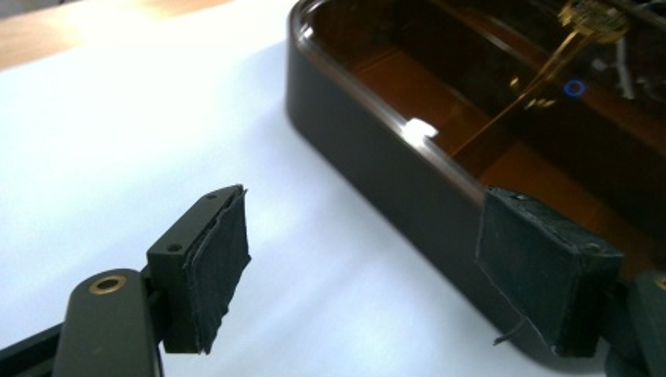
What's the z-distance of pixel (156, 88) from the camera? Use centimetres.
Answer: Approx. 22.9 centimeters
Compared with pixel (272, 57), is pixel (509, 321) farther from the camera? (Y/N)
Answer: N
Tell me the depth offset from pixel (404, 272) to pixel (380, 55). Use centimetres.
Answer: Approx. 9.0 centimeters
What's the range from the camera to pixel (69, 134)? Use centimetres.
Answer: Approx. 20.2 centimeters
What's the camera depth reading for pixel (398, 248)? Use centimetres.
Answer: Approx. 19.2 centimeters
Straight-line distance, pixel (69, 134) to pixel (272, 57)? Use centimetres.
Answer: Approx. 14.3 centimeters
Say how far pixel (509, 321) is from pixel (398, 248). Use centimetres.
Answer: Approx. 6.4 centimeters
